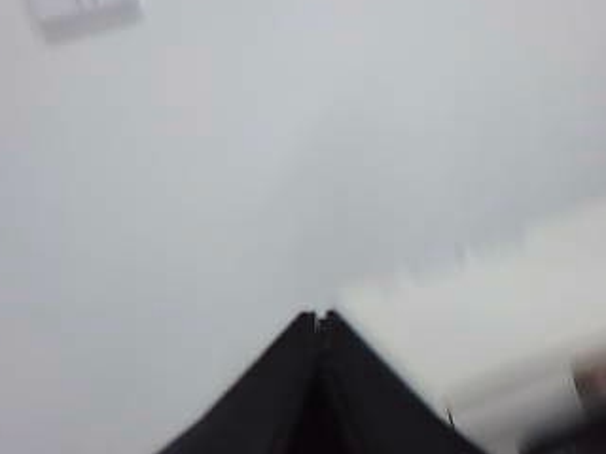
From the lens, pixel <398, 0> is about 32.1 inches away.
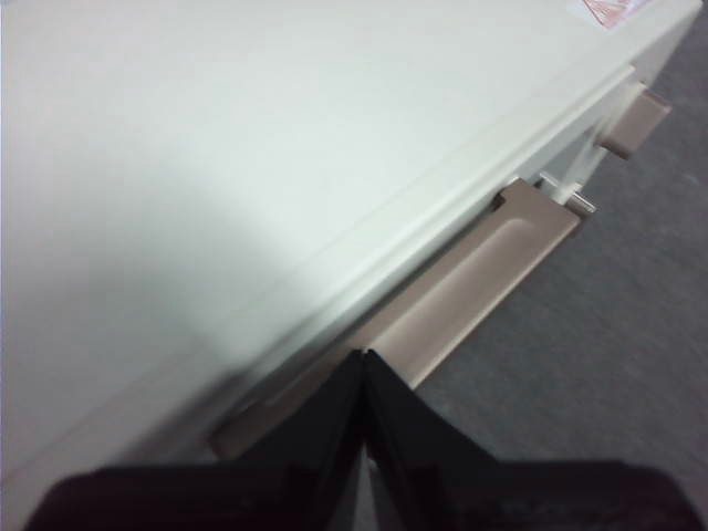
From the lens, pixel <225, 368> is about 5.0 inches away.
